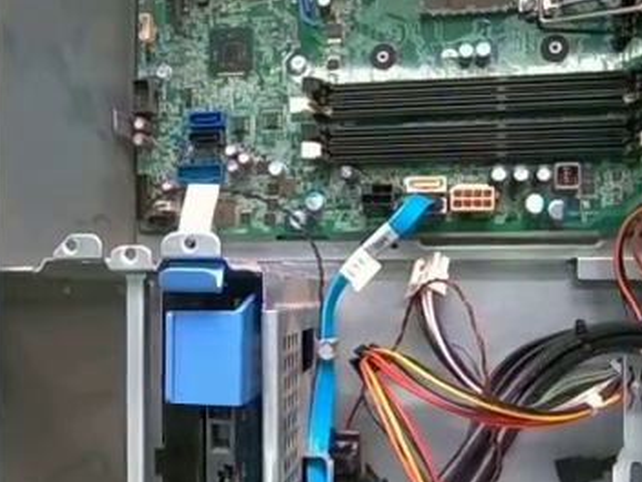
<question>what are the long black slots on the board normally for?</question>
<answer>They hold the computer's RAM modules.</answer>
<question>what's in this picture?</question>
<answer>The inside of an opened desktop computer, with a green motherboard at the top and a drive bay, blue cable and bundled power wires below it.</answer>
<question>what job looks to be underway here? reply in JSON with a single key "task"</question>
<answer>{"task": "working on the inside of an opened computer, possibly assembly or disassembly"}</answer>
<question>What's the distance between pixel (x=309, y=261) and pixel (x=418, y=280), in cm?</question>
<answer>~5.4 centimetres</answer>
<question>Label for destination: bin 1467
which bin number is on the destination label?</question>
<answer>The destination label says bin 1467.</answer>
